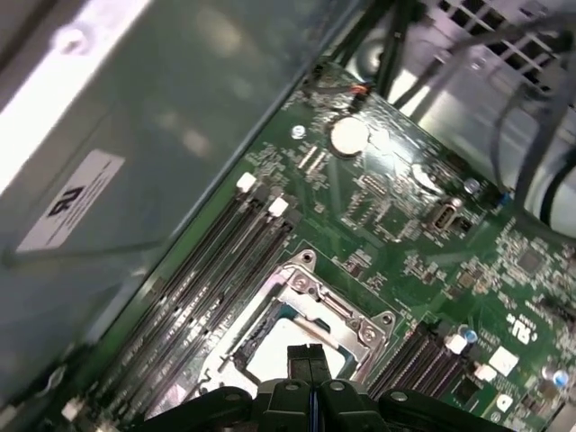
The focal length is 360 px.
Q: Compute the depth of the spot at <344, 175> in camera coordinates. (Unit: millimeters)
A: About 198 mm from the camera.
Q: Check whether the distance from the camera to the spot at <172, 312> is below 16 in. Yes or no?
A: yes
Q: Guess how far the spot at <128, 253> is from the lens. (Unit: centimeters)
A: It's roughly 14.9 cm from the lens.
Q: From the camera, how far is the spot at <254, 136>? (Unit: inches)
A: I'd say 7.7 in.
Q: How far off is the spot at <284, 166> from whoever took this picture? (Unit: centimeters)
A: It's about 19.8 cm away.
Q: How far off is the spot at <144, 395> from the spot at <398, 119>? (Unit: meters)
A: 0.208 m or so.
